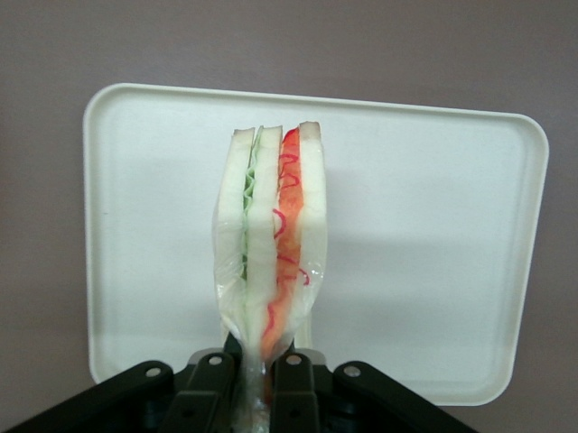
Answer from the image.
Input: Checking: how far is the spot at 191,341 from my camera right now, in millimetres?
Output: ~311 millimetres.
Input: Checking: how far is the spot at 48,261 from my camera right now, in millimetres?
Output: ~294 millimetres.
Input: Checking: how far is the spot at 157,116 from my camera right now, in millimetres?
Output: ~282 millimetres.
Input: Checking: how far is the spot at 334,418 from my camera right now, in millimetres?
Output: ~107 millimetres.
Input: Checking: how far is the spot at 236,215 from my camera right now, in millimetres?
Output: ~133 millimetres.
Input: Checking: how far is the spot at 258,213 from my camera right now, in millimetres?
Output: ~133 millimetres.
